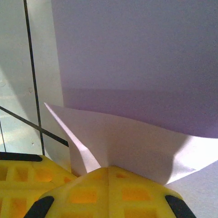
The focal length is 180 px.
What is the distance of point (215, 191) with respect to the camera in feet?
0.200

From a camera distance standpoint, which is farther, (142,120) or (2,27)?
(2,27)

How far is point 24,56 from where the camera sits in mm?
129

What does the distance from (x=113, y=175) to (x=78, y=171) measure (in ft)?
0.143

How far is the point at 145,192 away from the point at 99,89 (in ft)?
0.158

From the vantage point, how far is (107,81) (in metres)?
0.082

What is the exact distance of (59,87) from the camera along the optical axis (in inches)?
4.28

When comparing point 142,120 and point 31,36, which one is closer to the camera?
point 142,120

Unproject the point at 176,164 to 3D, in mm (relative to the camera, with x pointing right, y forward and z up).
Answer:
(26, 68, -21)

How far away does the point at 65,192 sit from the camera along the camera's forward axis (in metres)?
0.066

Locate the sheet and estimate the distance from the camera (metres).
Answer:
(149,54), 0.066 metres

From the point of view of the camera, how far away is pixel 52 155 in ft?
0.445

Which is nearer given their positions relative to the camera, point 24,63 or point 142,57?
point 142,57

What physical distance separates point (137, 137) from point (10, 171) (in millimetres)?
74

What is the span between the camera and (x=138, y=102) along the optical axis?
74 millimetres

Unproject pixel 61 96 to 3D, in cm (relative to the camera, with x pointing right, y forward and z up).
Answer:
(-2.9, 10.9, 0.8)

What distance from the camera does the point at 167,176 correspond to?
0.072 metres
